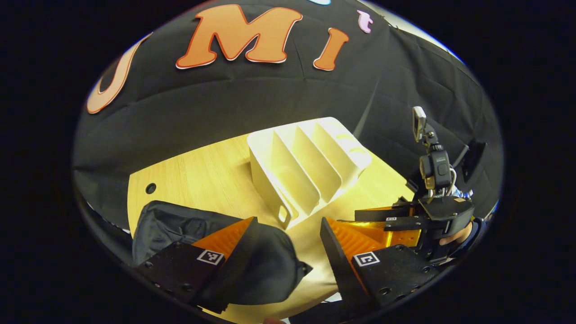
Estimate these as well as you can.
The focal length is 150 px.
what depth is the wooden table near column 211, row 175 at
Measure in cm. Approximately 45.7 cm.
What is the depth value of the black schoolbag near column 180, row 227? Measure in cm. Approximately 27.4 cm.
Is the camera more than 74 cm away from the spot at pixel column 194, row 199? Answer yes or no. No.
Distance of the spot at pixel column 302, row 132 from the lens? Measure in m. Approximately 0.408 m.
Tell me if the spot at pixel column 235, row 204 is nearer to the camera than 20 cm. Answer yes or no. No.
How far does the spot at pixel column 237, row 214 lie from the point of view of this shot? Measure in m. Approximately 0.373 m.
